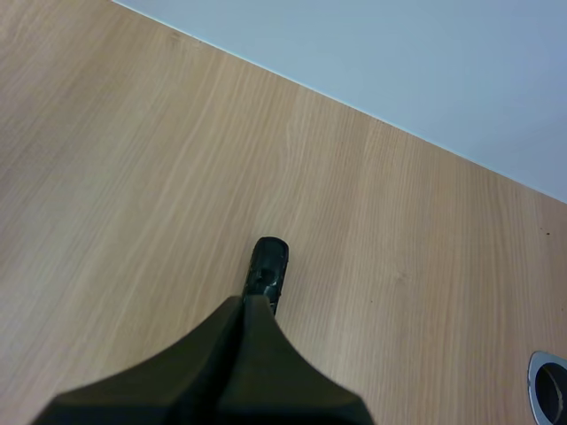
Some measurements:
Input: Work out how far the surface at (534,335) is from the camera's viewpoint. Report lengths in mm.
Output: The depth is 332 millimetres.
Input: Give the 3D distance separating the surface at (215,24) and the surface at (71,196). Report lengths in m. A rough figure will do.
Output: They're about 0.20 metres apart.
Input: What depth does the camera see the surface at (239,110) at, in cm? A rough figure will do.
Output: That's 33 centimetres.
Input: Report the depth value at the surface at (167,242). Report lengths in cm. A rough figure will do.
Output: 26 centimetres or so.
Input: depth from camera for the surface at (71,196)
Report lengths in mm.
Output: It's about 253 millimetres away.
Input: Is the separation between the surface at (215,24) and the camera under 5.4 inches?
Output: No.
